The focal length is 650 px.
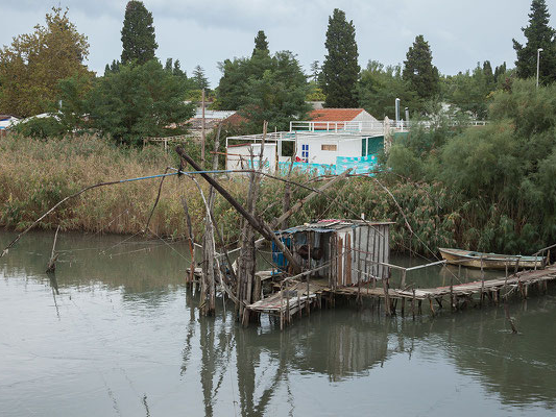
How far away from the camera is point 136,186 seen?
24.7 metres

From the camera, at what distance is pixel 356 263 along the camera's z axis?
15.7 metres

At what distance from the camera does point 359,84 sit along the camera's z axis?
50.8m

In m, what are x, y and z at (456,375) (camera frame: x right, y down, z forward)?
(3.30, 3.10, 12.09)

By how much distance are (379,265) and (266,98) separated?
75.8 ft

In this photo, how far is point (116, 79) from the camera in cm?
3540

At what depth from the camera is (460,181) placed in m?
21.9

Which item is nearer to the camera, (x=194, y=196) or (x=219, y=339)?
(x=219, y=339)

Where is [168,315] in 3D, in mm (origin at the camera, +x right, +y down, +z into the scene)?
(-2593, 2531, 15330)

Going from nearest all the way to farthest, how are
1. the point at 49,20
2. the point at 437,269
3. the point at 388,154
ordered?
the point at 437,269 < the point at 388,154 < the point at 49,20

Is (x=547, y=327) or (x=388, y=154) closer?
(x=547, y=327)

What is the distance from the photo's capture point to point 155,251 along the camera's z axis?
22659mm

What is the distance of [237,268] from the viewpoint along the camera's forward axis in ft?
47.6

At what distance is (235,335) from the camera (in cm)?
1380

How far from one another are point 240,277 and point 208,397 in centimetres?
346

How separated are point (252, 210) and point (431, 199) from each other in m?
10.2

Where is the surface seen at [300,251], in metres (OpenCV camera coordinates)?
(0.56, 1.06, 15.85)

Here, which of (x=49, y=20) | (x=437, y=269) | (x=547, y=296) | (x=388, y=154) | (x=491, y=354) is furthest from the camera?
(x=49, y=20)

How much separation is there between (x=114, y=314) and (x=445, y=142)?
50.0ft

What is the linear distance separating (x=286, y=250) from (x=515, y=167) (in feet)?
32.8

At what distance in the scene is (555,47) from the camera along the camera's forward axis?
3358 centimetres

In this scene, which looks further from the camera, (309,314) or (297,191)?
(297,191)

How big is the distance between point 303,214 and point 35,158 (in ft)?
42.8
